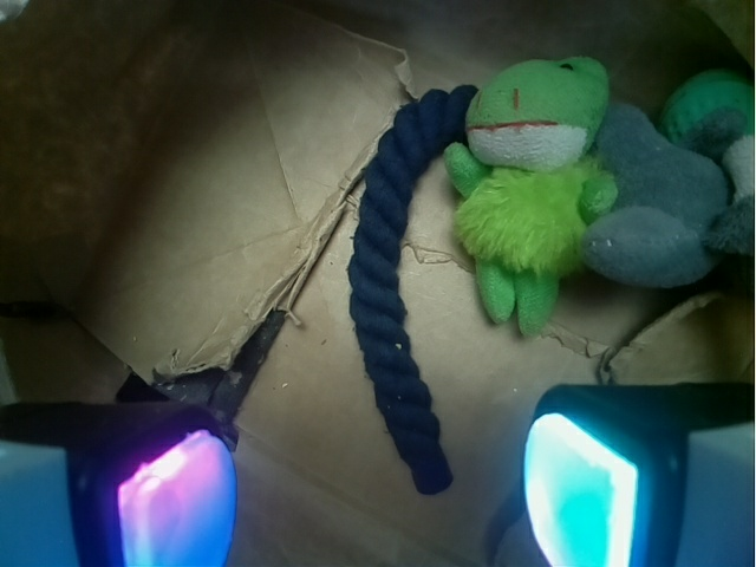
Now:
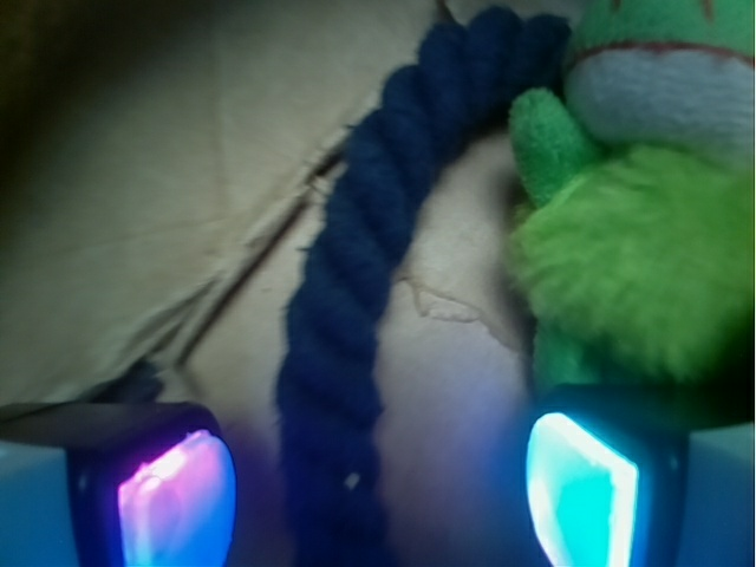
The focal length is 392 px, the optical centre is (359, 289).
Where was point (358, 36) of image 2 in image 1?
[357, 107]
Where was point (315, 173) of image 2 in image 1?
[347, 193]
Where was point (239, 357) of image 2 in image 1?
[323, 301]
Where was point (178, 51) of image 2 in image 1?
[249, 130]
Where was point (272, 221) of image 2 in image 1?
[328, 225]
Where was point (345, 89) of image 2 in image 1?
[355, 141]
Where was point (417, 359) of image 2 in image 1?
[419, 286]
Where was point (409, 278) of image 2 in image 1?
[410, 243]
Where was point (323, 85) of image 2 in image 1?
[342, 141]
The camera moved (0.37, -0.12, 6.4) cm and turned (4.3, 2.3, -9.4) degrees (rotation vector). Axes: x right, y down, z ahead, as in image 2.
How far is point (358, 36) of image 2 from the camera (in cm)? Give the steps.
Same point in image 1: (357, 107)
Lens distortion: too large to triangulate
Depth ≈ 8.1 cm
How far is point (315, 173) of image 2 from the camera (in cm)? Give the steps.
Same point in image 1: (347, 193)
Lens distortion: small
With the camera's turn undone = (347, 193) rotated by (-4.3, -2.3, 9.4) degrees = (345, 222)
Disparity in y = 222 - 173 = 49 px
Pixels from centre = 222 - 289 = -67 px
Depth = (focal length · move down - pixels from centre · move ahead) / disparity = (392 · (-0.12) - (-67) · 6.4) / 49 = (-47.04 - (-428.8)) / 49 = 381.76 / 49 = 7.8 cm
